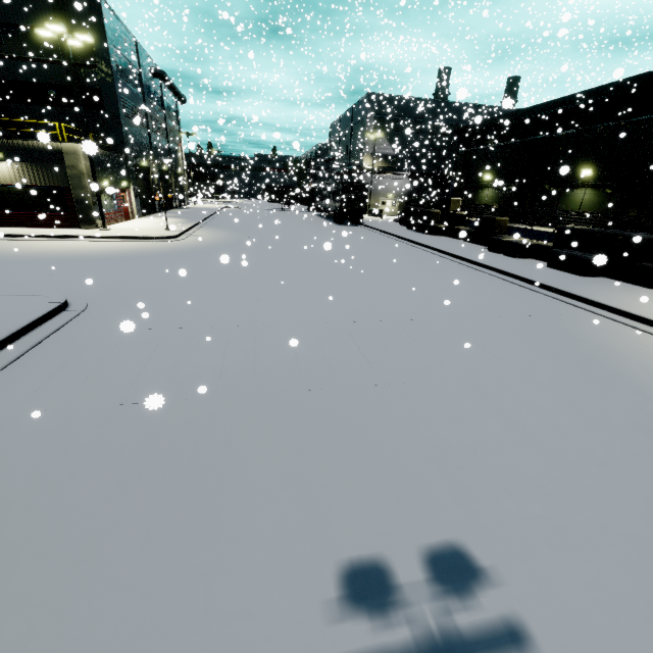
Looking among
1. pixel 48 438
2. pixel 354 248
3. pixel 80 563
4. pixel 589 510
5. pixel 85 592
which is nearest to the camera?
pixel 85 592

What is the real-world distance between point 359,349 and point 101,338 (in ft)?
18.3

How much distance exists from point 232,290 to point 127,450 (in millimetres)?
7191

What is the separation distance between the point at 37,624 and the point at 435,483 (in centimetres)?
375

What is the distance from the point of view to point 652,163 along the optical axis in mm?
14273

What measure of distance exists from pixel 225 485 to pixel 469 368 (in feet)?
16.2

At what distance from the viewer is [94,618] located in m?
2.51

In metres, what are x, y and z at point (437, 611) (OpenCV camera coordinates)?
(0.90, 2.31, 2.65)

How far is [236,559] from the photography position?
2955 mm

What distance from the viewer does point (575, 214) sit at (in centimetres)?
1777

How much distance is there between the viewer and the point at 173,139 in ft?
142

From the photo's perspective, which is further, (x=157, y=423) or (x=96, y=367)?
(x=96, y=367)

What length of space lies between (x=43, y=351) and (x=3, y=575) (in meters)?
4.87

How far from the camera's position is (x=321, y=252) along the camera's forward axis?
18.0 m

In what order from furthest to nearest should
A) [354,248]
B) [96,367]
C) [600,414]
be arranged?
[354,248]
[96,367]
[600,414]

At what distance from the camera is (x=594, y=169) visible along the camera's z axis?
16.7 m

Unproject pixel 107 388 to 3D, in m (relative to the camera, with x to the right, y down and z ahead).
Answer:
(-3.57, 1.01, 5.33)

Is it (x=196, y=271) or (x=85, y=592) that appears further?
(x=196, y=271)

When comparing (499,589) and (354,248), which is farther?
(354,248)

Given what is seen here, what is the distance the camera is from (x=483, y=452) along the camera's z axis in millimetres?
4332

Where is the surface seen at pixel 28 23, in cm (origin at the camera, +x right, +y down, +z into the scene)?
(-2082, -2111, 2278)

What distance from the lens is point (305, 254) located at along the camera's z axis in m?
17.3

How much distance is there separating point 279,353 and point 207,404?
6.50 ft
